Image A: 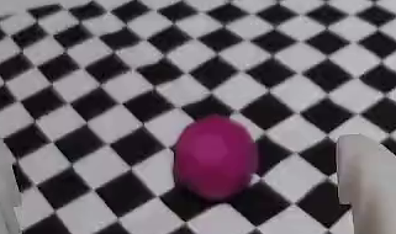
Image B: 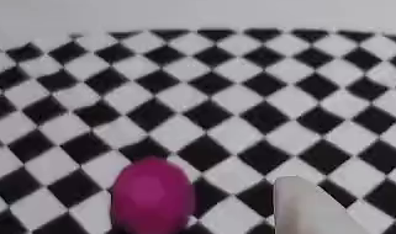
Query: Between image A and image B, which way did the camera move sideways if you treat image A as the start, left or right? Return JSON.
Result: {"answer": "right"}
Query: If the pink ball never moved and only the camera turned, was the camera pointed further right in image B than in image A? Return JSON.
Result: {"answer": "yes"}
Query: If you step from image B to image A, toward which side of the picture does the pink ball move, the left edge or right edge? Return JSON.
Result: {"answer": "right edge"}
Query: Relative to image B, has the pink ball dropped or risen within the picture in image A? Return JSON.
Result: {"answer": "risen"}
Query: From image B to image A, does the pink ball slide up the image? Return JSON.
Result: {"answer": "yes"}
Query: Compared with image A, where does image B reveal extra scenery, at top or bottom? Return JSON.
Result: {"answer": "top"}
